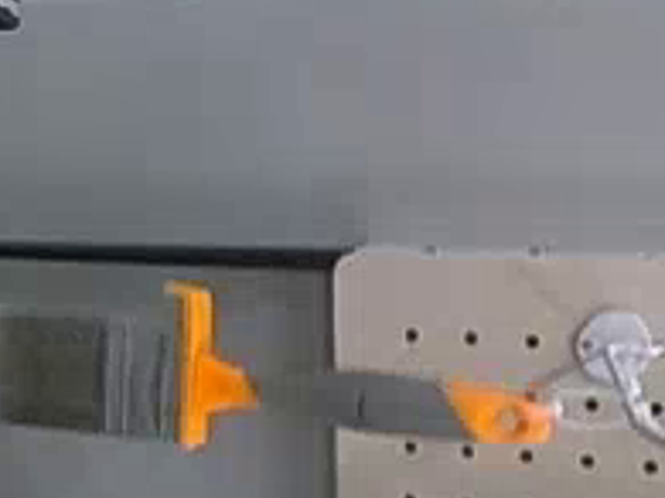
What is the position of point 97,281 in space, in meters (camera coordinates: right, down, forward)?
(-0.134, 0.019, 0.434)

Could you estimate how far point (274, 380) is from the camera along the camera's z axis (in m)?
0.290

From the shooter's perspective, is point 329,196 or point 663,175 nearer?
point 663,175

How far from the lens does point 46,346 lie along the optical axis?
12.07 inches

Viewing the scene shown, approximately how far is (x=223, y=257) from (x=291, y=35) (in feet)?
0.384

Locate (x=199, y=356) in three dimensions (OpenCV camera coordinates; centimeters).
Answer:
(-5.1, 4.2, 29.0)

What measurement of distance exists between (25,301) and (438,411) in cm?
28.8

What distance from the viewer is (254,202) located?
39.8cm

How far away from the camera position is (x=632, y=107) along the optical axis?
0.341 m

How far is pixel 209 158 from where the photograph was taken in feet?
1.318

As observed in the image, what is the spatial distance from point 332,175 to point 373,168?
0.022 meters

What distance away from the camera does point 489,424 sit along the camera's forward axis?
0.265 meters

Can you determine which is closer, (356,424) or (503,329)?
(356,424)

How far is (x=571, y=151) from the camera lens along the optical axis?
1.148ft

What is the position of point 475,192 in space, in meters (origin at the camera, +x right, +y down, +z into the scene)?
(0.071, -0.027, 0.364)

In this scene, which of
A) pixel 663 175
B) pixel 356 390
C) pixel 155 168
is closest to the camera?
pixel 356 390

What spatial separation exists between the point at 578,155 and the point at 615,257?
54 mm

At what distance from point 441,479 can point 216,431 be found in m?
0.140

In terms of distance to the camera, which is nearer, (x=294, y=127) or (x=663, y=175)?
(x=663, y=175)

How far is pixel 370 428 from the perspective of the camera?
0.279 m

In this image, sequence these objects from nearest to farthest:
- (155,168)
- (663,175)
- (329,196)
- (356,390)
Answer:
1. (356,390)
2. (663,175)
3. (329,196)
4. (155,168)

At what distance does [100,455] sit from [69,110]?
20.4 cm

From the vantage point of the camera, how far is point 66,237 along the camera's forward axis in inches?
17.00
